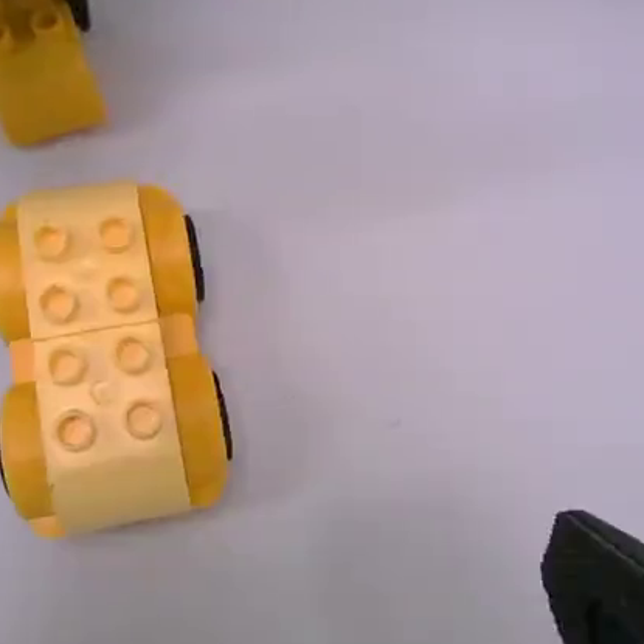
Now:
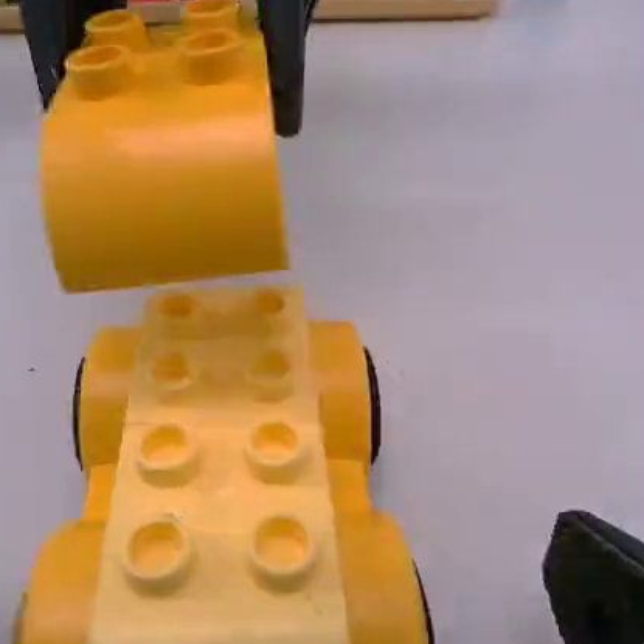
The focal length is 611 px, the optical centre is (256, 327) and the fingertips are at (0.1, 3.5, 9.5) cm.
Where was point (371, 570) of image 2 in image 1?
[191, 389]
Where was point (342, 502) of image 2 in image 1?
[177, 354]
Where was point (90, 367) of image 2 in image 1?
out of view
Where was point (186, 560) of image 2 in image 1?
[91, 435]
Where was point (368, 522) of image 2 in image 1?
[192, 359]
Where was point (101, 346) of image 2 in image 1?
out of view
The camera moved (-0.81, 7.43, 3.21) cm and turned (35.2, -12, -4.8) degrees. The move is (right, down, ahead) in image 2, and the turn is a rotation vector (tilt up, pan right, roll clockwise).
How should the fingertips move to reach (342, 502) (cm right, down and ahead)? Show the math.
Match in image 1: (177, 354)
Lens distortion: small
Without the rotation = (177, 354) rotated by (-35.2, 12, 4.8) degrees = (285, 796)
Shift in y = 796 - 502 = 294 px
Pixels from centre = 796 - 327 = 469 px
Depth = (focal length * move down - pixels from centre * move ahead) / shift = (611 * 7.43 - 469 * 3.21) / 294 = (4539.73 - 1505.49) / 294 = 3034.24 / 294 = 10.3 cm
Right of the camera = (x - centre x) * depth / focal length = (342 - 256) * 10.3 / 611 = 1.4 cm
Down from the camera = (y - centre y) * depth / focal length = (502 - 327) * 10.3 / 611 = 3.0 cm
From the fingertips = (right, down, depth) - fingertips = (1.4, 3.0, 10.3) - (0.1, 3.5, 9.5) = (1.3, -0.5, 0.8) cm
Would closing now pinch that exact spot? maybe
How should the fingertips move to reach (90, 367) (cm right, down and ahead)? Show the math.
Match in image 1: out of view, so can't triangulate
Depth ~ 11.8 cm
Right of the camera = (x - centre x) * depth / focal length = (90 - 256) * 11.8 / 611 = -3.2 cm
Down from the camera = (y - centre y) * depth / focal length = (367 - 327) * 11.8 / 611 = 0.8 cm
From the fingertips = (right, down, depth) - fingertips = (-3.2, 0.8, 11.8) - (0.1, 3.5, 9.5) = (-3.3, -2.7, 2.3) cm
Would closing now pinch that exact spot? no
